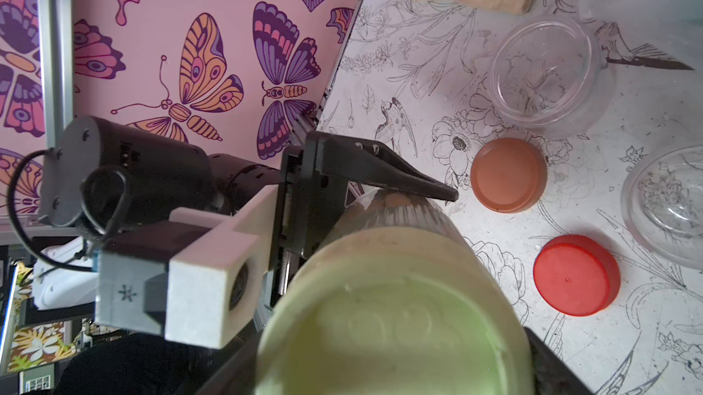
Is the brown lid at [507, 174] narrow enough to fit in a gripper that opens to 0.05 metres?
no

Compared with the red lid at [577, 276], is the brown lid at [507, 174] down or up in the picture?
up

